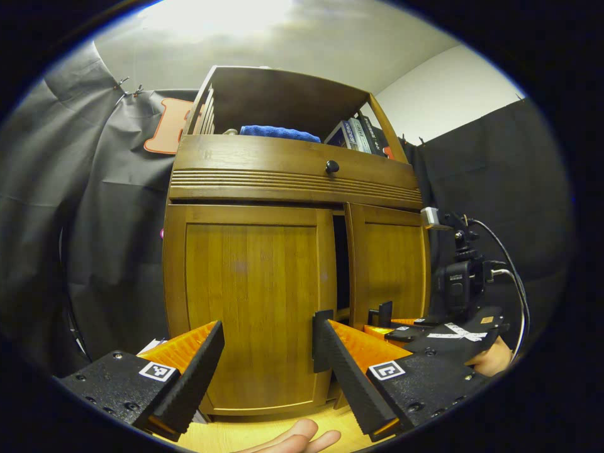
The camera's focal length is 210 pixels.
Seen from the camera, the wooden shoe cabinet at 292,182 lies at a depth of 0.33 metres.
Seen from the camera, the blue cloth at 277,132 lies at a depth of 0.38 metres.
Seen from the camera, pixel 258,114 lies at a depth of 0.67 metres.
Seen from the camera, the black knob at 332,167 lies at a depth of 0.35 metres.
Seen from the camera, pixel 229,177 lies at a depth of 0.30 metres.
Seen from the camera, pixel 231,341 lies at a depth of 0.24 metres.
